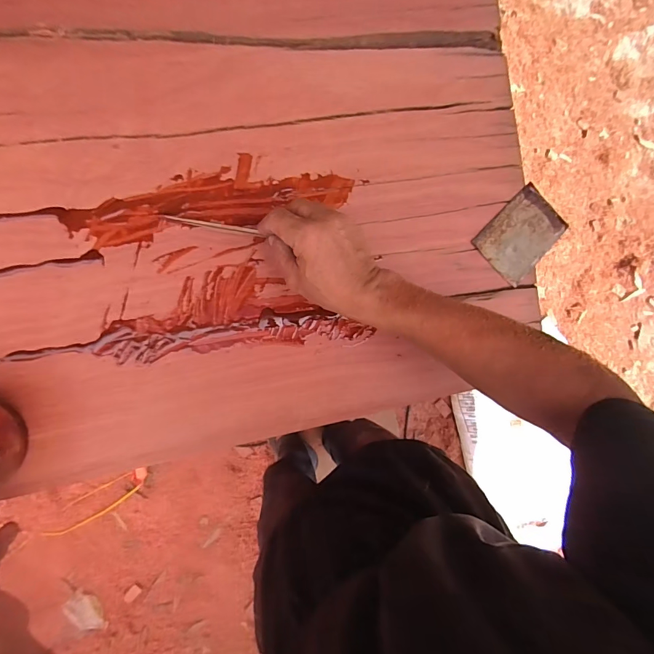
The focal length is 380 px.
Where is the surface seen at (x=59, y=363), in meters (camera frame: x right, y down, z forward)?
(-0.267, 0.036, 0.390)

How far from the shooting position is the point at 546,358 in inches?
12.41

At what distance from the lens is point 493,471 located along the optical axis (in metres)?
1.32

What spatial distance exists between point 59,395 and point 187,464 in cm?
102.6

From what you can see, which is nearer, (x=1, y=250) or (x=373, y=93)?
(x=1, y=250)

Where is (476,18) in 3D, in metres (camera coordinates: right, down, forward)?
(0.188, -0.387, 0.474)

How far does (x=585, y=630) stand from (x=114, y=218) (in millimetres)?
493

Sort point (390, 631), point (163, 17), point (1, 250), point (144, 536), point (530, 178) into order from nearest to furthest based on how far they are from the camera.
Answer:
point (390, 631), point (1, 250), point (163, 17), point (144, 536), point (530, 178)

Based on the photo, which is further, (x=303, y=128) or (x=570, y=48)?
(x=570, y=48)

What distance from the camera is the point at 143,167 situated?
413mm

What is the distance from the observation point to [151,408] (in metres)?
0.40

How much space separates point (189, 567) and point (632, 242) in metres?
2.14

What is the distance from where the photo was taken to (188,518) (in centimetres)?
131.3

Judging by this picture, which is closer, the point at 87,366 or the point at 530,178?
the point at 87,366

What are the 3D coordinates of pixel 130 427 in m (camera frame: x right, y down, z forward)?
(-0.201, 0.102, 0.397)

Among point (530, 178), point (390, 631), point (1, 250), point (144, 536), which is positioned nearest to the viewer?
point (390, 631)

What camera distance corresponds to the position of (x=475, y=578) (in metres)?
0.26

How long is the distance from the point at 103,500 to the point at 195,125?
4.220 ft

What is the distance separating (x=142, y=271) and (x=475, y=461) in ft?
4.38

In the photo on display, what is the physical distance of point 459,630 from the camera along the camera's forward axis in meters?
0.22

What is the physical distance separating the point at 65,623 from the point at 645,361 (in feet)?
7.83

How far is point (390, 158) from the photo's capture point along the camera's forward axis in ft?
1.49

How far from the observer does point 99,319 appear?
39.6cm
